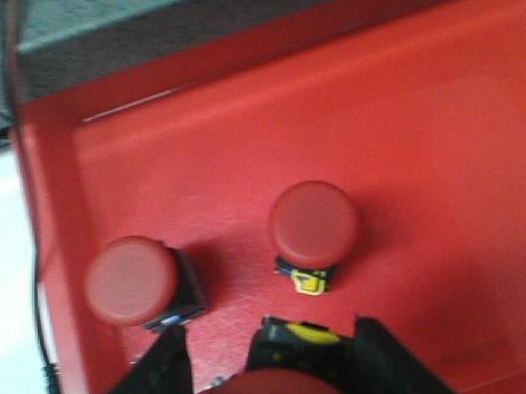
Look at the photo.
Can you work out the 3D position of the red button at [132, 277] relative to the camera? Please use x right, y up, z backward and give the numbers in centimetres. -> [-5.6, -2.6, -22.9]
